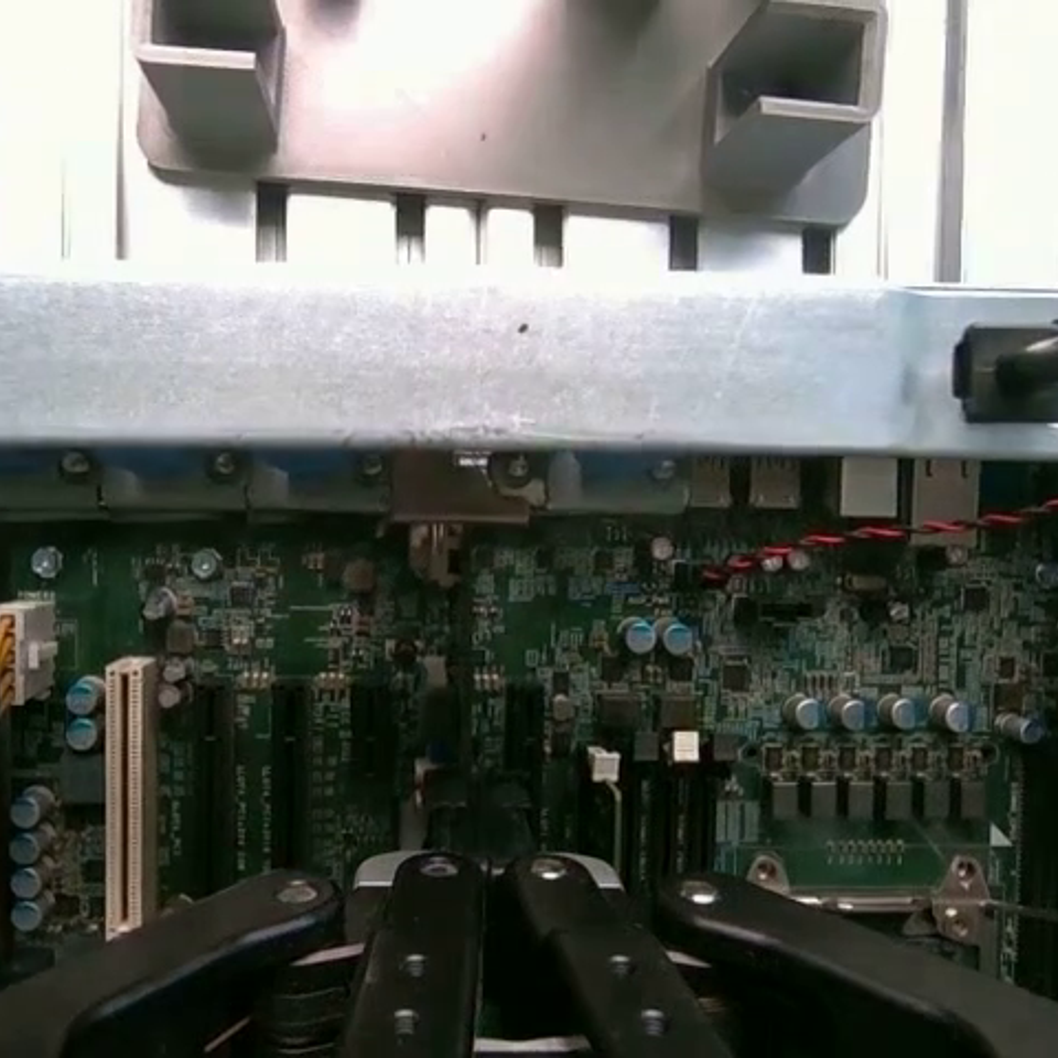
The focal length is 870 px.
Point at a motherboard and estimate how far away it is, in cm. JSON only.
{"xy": [353, 688], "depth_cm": 22.7}
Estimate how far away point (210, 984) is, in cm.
8.8
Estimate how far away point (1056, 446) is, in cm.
8.4
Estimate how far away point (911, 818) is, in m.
0.236
